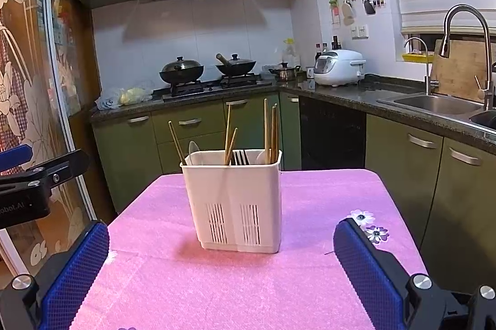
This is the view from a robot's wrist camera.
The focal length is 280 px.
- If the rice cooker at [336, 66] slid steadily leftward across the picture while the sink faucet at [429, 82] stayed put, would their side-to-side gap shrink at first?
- no
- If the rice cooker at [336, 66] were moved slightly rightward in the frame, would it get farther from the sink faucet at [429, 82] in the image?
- no
